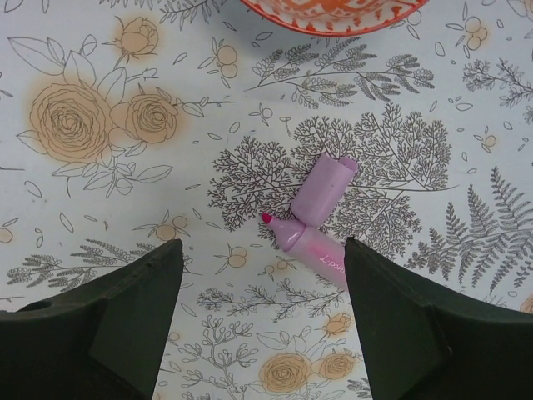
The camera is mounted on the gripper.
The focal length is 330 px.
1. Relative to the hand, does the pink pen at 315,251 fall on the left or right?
right
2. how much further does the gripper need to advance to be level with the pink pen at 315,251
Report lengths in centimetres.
2.5
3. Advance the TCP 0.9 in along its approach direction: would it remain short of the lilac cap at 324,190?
Yep
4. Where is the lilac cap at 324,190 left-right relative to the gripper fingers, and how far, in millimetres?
right: 33
